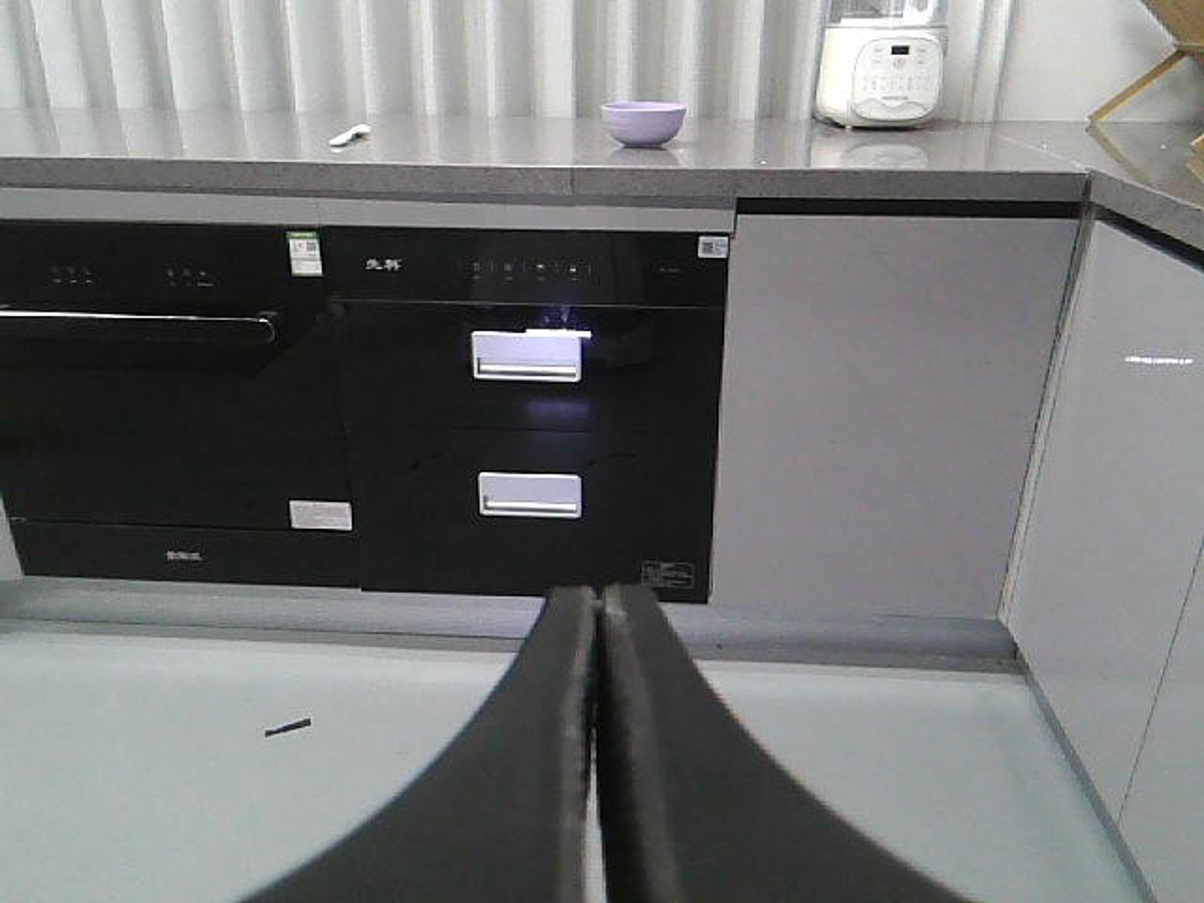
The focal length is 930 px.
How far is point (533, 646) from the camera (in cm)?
9.9
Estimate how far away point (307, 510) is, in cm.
152.6
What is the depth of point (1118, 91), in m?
1.769
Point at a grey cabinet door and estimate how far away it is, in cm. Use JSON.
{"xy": [887, 396], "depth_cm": 138.0}
